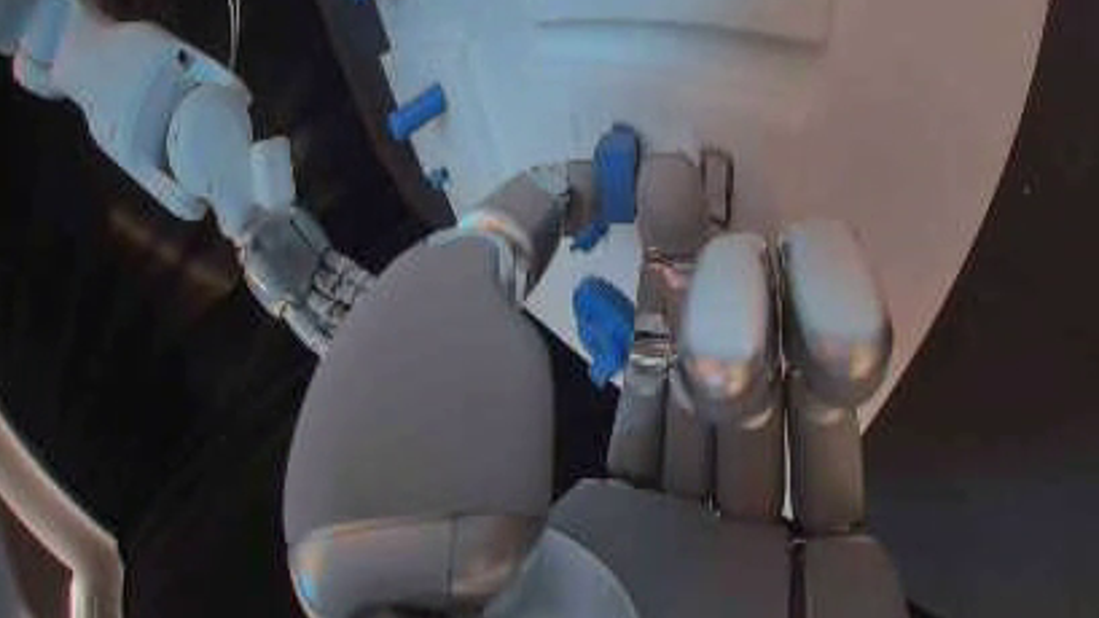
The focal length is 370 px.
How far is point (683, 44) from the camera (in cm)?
9.9
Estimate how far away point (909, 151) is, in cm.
6.9
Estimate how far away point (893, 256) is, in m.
0.086
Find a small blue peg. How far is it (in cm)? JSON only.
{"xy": [605, 331], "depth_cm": 22.1}
